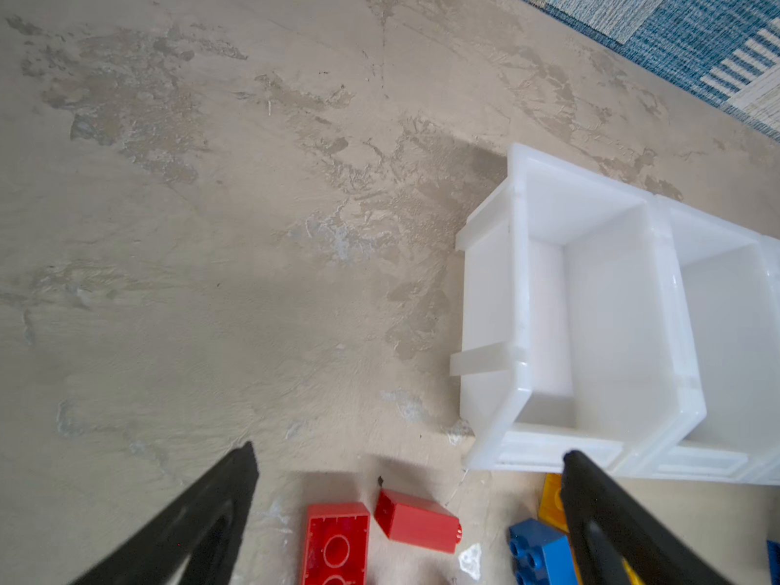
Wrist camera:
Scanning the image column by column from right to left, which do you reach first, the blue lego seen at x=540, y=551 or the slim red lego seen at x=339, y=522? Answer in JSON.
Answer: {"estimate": "the blue lego"}
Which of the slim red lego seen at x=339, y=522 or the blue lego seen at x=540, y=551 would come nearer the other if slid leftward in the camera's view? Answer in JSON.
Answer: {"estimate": "the blue lego"}
